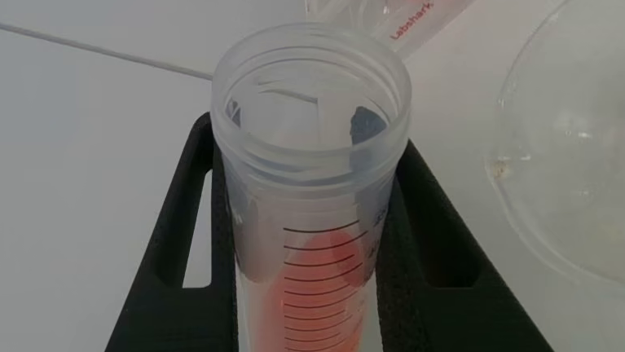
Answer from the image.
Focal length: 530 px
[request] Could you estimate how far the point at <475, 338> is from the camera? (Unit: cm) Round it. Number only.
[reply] 7
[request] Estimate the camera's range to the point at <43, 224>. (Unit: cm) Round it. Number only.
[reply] 31
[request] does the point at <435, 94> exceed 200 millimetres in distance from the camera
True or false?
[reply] true
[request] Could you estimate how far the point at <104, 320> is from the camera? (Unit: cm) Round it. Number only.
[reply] 31
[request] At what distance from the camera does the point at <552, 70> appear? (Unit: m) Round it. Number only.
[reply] 0.29
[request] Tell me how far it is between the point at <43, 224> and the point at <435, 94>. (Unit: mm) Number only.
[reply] 269
